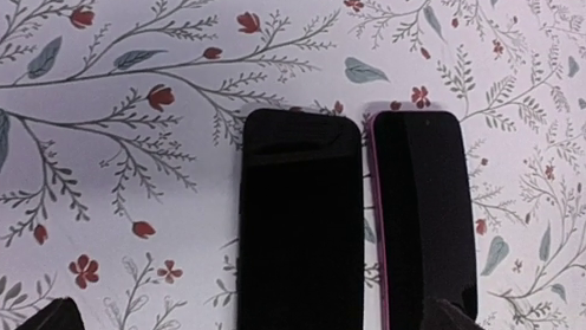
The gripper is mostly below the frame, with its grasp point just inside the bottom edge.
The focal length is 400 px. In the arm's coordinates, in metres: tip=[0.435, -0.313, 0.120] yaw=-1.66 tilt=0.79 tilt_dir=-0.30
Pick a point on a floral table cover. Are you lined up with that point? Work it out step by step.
Floral table cover: pixel (88, 17)
Going straight down, the gripper lands at: (205, 290)
Error right in the picture ≈ -0.079 m
Error up in the picture ≈ 0.157 m
Picture right, in the arm's axes = (cos(yaw), sin(yaw)) = (cos(-1.66), sin(-1.66)) = (-0.089, -0.996)
Picture up, in the arm's axes = (-sin(yaw), cos(yaw)) = (0.996, -0.089)
Move = error right × picture right + error up × picture up = -0.079 × (-0.089, -0.996) + 0.157 × (0.996, -0.089) = (0.163, 0.065) m
New position = tip + move = (0.435, -0.313) + (0.163, 0.065) = (0.598, -0.248) m
Distance to move = √(0.163² + 0.065²) = 0.175 m
Lined up (within 0.02 m)? 0.175 ≥ 0.02, so no
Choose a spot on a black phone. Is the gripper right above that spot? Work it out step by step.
Black phone: pixel (300, 279)
Going straight down, the gripper lands at: (205, 290)
Error right in the picture ≈ 0.050 m
Error up in the picture ≈ 0.005 m
Picture right, in the arm's axes = (cos(yaw), sin(yaw)) = (cos(-1.66), sin(-1.66)) = (-0.089, -0.996)
Picture up, in the arm's axes = (-sin(yaw), cos(yaw)) = (0.996, -0.089)
Move = error right × picture right + error up × picture up = 0.050 × (-0.089, -0.996) + 0.005 × (0.996, -0.089) = (0.001, -0.050) m
New position = tip + move = (0.435, -0.313) + (0.001, -0.050) = (0.436, -0.363) m
Distance to move = √(0.001² + (-0.050)²) = 0.050 m
Lined up (within 0.02 m)? 0.050 ≥ 0.02, so no
